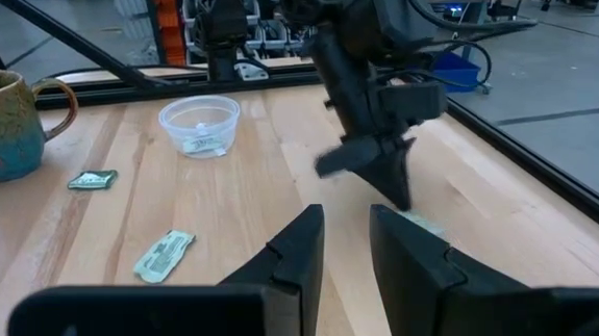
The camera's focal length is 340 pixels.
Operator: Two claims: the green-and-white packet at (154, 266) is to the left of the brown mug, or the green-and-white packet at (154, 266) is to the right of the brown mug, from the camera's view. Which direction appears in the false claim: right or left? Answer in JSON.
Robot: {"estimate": "left"}
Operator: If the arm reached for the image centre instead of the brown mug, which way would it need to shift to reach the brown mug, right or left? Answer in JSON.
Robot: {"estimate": "left"}
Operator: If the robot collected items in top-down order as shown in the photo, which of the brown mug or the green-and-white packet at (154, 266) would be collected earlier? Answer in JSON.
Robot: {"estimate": "the brown mug"}
